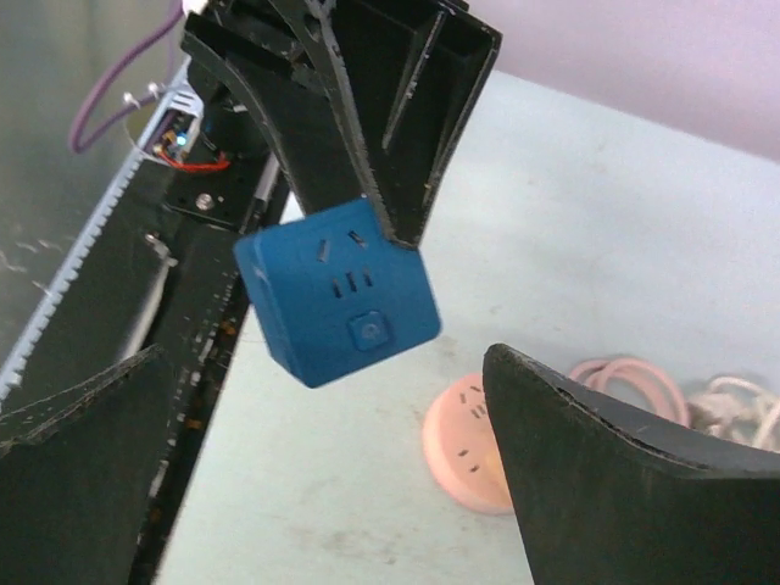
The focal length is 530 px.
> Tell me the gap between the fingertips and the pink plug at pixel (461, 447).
About 256 mm.
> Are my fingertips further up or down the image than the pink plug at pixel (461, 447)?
Up.
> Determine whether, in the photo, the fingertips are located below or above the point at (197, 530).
Above.
